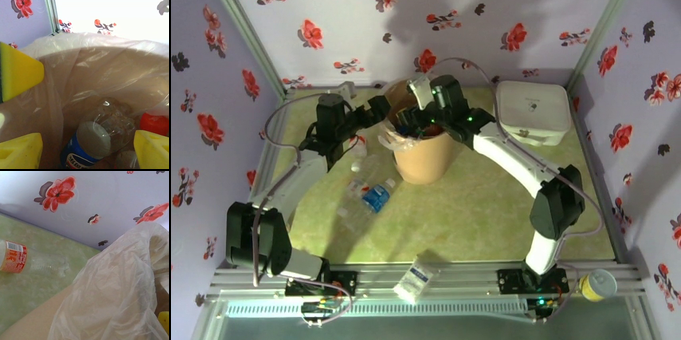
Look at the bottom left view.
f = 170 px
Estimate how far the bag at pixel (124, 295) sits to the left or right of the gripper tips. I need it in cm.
2.6 centimetres right

